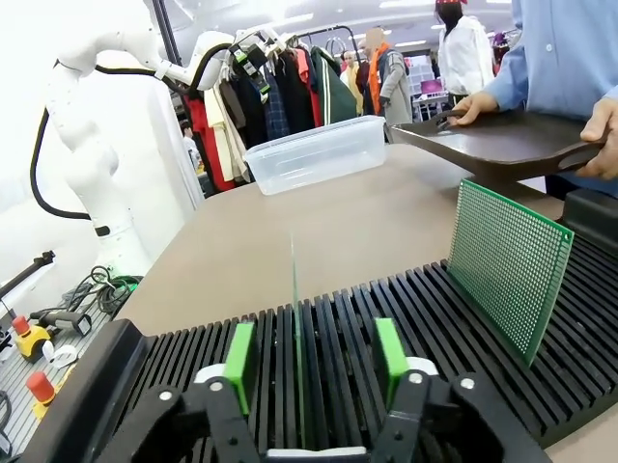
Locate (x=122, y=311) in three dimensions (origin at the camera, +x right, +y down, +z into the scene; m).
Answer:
(-0.248, 0.096, 0.409)

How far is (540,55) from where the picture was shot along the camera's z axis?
42.3cm

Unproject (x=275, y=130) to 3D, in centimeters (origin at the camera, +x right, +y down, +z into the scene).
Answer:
(-18.7, -59.9, 185.7)

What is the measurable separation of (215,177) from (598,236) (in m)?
2.06

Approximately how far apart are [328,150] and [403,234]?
37.5 cm

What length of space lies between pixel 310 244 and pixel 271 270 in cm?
7.0

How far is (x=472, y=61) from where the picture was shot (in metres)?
1.89

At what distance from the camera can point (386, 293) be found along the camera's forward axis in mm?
259

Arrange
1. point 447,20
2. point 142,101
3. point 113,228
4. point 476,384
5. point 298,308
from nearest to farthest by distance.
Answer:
point 476,384 → point 298,308 → point 113,228 → point 142,101 → point 447,20

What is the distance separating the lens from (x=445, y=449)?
0.420 feet

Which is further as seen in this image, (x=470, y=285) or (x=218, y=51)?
(x=218, y=51)

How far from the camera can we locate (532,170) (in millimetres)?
309

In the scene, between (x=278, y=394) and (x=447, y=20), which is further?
(x=447, y=20)

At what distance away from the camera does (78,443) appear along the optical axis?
0.506 feet

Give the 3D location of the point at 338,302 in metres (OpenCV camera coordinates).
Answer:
(0.023, 0.050, 0.268)

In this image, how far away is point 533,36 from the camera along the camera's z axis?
1.382ft

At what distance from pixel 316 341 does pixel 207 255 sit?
0.33 metres

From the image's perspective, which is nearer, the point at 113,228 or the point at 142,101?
the point at 113,228

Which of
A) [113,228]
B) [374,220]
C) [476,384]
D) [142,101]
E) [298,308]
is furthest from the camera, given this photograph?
[142,101]

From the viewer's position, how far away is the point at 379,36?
291.3cm

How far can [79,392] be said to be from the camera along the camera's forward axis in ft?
0.61

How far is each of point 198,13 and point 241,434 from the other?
4.55m

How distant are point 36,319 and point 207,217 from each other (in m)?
0.57
